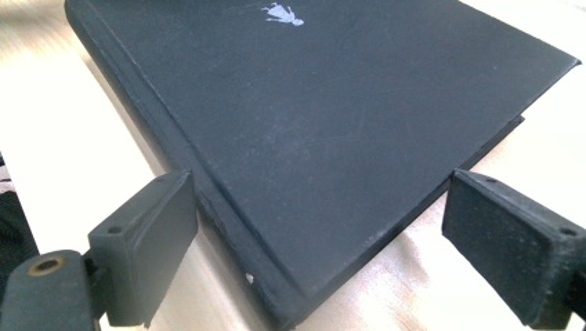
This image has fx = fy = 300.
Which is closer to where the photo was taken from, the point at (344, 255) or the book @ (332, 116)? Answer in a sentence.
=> That's the point at (344, 255).
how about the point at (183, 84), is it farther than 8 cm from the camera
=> Yep.
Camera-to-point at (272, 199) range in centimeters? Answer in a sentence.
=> It's about 9.4 cm away.
